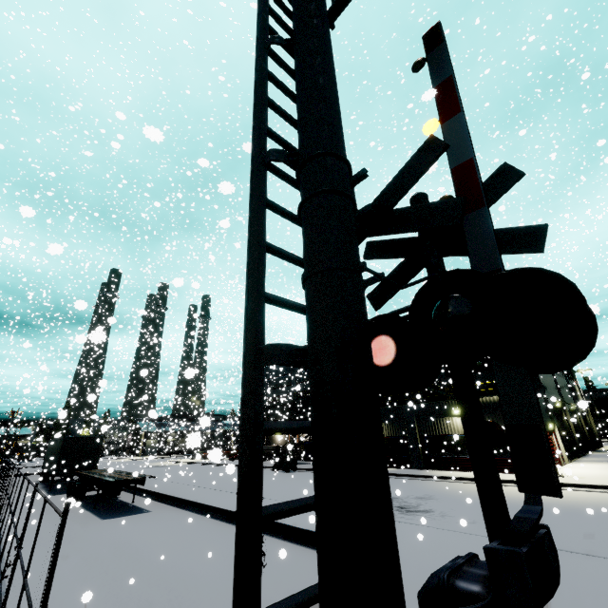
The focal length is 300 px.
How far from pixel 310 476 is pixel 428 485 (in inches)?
405

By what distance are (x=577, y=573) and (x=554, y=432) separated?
2429 centimetres

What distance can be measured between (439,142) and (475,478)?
108 inches

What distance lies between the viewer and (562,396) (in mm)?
31172

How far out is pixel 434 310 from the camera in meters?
2.30

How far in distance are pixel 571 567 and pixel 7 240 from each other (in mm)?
14681

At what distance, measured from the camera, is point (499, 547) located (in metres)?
1.95

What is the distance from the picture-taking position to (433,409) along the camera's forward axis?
24.8 metres

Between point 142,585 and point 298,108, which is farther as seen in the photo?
point 142,585

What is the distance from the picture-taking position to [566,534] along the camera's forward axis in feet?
29.9

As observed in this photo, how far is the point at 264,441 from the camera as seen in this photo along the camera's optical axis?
5138 cm

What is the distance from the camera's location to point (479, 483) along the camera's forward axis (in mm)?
2350

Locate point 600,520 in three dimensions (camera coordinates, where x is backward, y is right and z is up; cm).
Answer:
(-1033, 1009, -734)

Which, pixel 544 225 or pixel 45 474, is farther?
pixel 45 474

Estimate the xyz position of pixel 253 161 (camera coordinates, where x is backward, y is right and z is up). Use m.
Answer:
(-2.91, -0.49, 1.37)

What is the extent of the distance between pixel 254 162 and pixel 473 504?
16.4 meters

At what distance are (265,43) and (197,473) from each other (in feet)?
118

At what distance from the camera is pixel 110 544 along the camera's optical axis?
34.8ft

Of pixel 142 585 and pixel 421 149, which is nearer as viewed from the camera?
pixel 421 149

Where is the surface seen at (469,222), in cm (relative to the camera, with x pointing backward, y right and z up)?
(-297, 162, 79)

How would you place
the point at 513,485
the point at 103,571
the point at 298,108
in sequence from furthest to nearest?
the point at 513,485
the point at 103,571
the point at 298,108

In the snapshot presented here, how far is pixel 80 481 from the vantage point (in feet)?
66.2

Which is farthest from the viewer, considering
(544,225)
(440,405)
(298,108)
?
(440,405)
